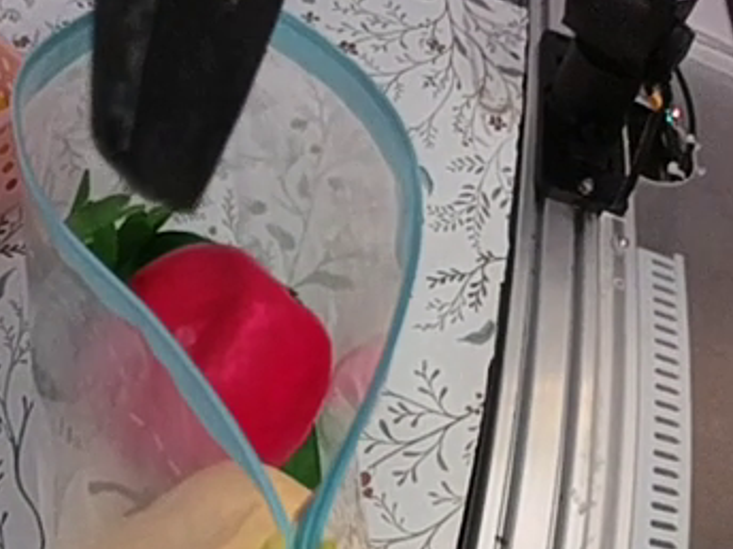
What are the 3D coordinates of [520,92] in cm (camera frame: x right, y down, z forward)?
(12.4, -14.4, 55.9)

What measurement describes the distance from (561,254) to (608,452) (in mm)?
137

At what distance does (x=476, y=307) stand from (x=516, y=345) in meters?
0.033

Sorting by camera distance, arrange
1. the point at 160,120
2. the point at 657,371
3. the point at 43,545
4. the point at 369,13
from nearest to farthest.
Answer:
the point at 160,120, the point at 43,545, the point at 657,371, the point at 369,13

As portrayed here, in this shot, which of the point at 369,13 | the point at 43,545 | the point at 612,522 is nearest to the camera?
the point at 43,545

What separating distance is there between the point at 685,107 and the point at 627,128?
10.1cm

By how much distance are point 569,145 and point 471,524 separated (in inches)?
11.28

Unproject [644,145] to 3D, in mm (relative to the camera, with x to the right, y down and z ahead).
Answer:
(217, -99, 533)

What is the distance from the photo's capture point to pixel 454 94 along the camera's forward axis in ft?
1.769

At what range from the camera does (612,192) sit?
498 millimetres

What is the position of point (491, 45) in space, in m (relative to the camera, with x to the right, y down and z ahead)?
(0.107, -0.191, 0.587)

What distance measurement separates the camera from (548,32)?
603 millimetres

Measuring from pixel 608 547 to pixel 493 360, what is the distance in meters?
0.126

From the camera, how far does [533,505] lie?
0.363 meters

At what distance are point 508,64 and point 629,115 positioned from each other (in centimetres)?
11.4

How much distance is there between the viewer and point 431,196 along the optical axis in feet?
1.546

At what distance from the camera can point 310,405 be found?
0.216m

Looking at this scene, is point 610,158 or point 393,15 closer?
point 610,158

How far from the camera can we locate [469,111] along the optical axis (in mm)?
531

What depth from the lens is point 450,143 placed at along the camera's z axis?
0.506m

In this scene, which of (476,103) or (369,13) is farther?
(369,13)

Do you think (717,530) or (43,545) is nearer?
(43,545)

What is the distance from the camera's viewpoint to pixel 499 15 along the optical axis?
619 mm
